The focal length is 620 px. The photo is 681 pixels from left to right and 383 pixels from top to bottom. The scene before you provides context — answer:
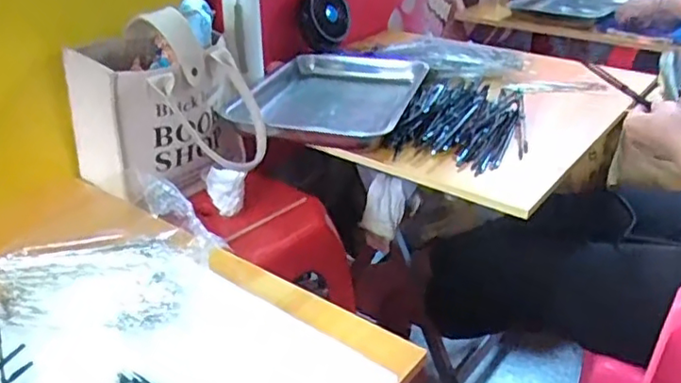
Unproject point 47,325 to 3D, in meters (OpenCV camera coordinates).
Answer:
(-0.298, 0.137, 0.633)

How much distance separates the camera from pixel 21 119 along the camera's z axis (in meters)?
0.868

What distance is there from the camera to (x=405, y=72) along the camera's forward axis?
1.091m

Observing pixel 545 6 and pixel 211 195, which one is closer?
pixel 211 195

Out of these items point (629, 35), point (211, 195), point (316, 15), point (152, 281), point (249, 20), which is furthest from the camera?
point (629, 35)

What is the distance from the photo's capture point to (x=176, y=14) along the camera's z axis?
32.00 inches

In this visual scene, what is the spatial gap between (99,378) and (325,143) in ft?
1.423

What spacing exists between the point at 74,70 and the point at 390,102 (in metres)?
0.487

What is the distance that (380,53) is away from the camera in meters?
1.140

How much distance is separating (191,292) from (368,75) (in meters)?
0.578

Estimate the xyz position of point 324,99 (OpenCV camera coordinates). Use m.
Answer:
(-0.027, -0.157, 1.063)

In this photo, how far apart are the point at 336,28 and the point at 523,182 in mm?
494

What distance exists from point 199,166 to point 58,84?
0.237 m

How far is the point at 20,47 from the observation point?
843mm

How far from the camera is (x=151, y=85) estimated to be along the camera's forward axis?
2.592 feet

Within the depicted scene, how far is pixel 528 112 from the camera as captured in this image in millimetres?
958

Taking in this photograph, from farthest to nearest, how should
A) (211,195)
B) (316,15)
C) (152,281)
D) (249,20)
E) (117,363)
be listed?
(316,15), (249,20), (211,195), (152,281), (117,363)

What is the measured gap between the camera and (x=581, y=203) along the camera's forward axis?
98.0cm

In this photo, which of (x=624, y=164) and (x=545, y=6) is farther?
(x=545, y=6)

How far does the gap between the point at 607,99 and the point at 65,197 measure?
867 millimetres

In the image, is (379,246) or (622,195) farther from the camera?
(379,246)

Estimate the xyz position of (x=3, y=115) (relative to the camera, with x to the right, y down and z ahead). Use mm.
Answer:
(-465, -105, 857)

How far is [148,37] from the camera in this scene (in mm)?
916
